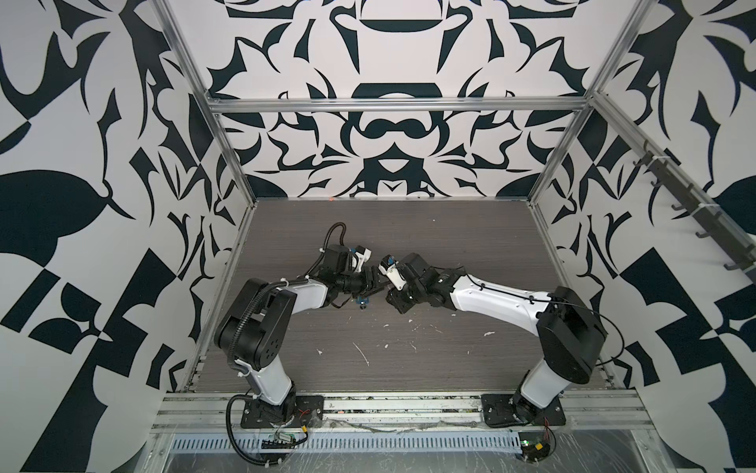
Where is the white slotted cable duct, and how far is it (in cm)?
(201, 444), 71.4 cm
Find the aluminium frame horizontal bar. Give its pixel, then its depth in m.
(570, 103), 0.965 m
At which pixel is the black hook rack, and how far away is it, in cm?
(717, 226), 56.4 cm
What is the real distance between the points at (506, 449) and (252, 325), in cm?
66.8
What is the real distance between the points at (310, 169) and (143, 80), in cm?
55.8
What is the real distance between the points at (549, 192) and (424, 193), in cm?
49.7
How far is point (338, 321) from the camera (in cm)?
91.3
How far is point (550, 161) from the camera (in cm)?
113.8
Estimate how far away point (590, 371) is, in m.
0.453
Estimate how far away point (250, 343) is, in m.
0.470
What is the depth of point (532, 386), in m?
0.618
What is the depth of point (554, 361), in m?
0.485
